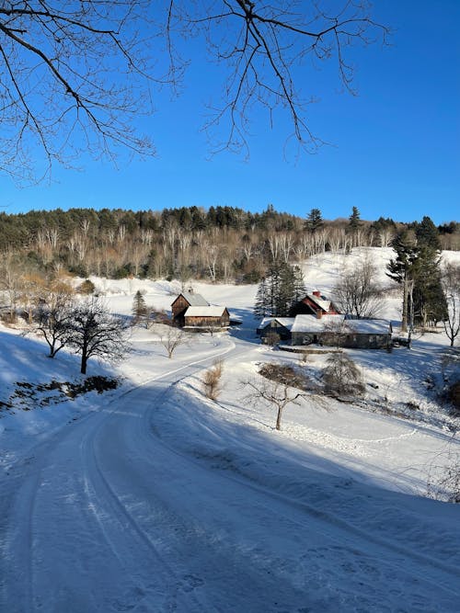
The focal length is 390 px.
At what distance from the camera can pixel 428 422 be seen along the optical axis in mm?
27766

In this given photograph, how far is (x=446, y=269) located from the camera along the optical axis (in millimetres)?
74375

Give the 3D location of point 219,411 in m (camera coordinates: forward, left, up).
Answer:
(22.81, 0.62, -6.13)

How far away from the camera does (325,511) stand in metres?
5.52

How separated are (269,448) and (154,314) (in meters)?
60.3

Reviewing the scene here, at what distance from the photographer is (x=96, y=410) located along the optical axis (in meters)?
20.2

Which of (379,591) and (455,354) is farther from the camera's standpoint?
(455,354)

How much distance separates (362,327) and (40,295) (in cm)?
4647

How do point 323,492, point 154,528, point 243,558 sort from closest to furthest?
point 243,558 → point 154,528 → point 323,492

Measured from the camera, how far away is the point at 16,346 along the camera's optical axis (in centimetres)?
2967

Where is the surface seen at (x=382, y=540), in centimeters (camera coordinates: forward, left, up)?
(449, -175, -270)

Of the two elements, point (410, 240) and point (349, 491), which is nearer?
point (349, 491)

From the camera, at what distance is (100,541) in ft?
15.1

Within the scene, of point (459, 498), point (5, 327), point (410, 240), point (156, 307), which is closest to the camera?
point (459, 498)

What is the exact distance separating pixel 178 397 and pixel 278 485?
58.1 feet

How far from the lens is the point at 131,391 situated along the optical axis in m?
26.5

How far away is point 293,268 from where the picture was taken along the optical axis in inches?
3071

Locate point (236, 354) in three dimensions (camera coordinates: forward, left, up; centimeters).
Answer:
(4556, -81, -559)

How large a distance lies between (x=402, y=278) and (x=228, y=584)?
62.0m

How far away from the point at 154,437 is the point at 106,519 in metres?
8.32

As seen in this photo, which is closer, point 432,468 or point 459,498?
point 459,498

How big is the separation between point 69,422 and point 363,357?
3468 centimetres

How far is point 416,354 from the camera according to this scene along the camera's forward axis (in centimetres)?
4425
